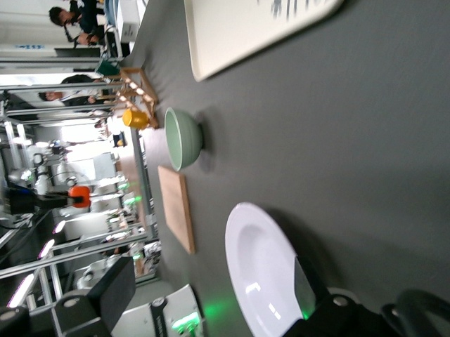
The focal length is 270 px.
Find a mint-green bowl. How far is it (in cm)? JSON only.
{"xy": [183, 131], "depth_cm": 53.4}
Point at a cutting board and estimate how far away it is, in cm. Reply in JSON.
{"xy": [174, 191], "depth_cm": 86.3}
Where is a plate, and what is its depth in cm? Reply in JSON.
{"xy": [261, 254], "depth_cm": 40.3}
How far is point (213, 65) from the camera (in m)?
0.46
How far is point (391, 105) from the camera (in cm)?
19.6
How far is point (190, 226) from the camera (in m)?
0.78
